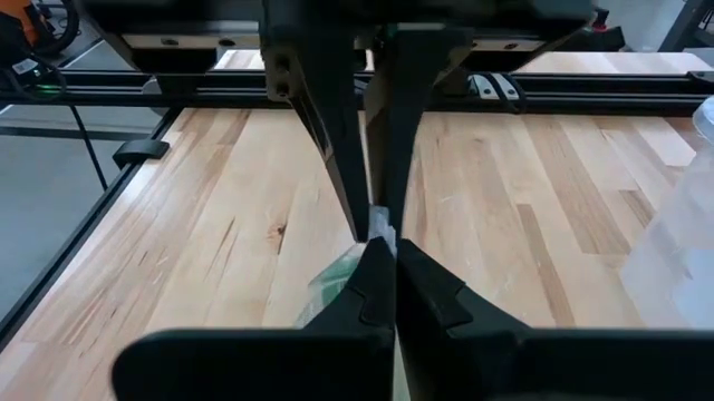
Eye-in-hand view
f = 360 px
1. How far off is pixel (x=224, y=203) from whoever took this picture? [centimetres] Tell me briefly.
I'd say 36.1 cm.
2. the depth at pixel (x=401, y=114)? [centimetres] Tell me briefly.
About 14.2 cm from the camera.
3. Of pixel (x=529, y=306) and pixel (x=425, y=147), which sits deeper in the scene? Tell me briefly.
Farther: pixel (x=425, y=147)
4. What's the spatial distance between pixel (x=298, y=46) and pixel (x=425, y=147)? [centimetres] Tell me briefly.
I get 31.1 cm.
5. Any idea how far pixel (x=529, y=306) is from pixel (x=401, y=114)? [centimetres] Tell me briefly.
Just about 21.2 cm.
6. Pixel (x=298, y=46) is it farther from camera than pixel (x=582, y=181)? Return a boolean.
False
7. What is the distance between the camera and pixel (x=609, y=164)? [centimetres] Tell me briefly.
It's roughly 39.2 cm from the lens.
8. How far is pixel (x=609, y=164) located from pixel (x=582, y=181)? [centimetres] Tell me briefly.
I'd say 4.9 cm.
